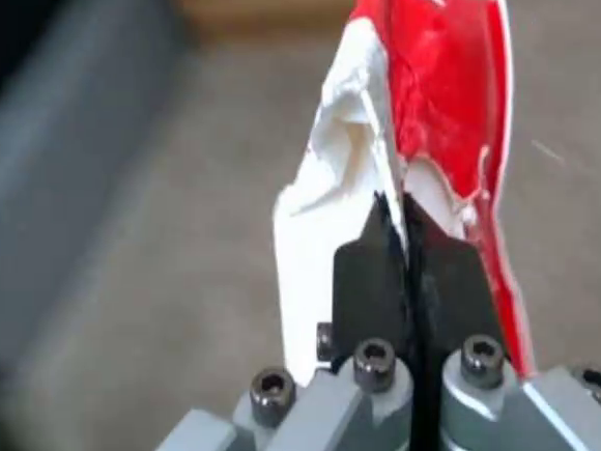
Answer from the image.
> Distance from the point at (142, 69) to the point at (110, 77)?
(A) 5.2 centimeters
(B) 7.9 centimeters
A
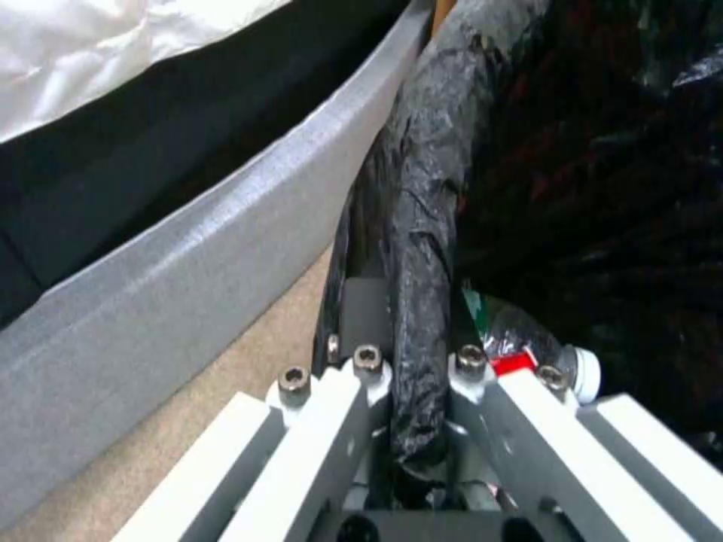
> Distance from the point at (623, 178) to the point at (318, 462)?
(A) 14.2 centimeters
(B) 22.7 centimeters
B
